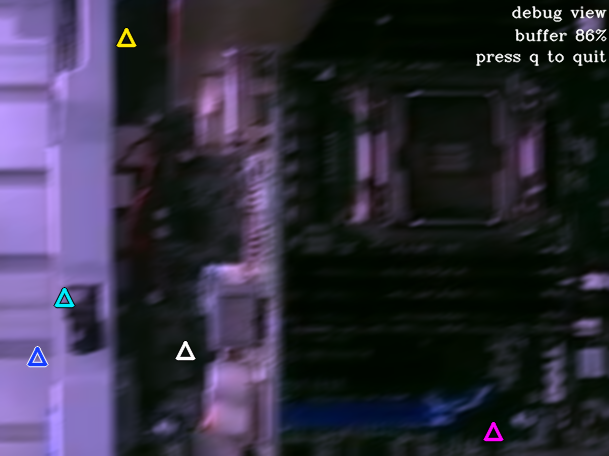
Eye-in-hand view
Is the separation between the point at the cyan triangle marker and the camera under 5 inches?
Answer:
No
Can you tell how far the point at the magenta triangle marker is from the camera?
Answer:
About 16.5 inches
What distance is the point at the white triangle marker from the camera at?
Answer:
About 15.7 inches
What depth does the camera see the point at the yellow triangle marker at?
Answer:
About 15.9 inches
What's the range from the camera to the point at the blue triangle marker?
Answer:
About 16.0 inches
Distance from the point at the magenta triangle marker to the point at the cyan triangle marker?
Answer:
About 9.6 inches
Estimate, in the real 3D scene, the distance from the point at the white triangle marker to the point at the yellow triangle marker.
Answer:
About 5.6 inches
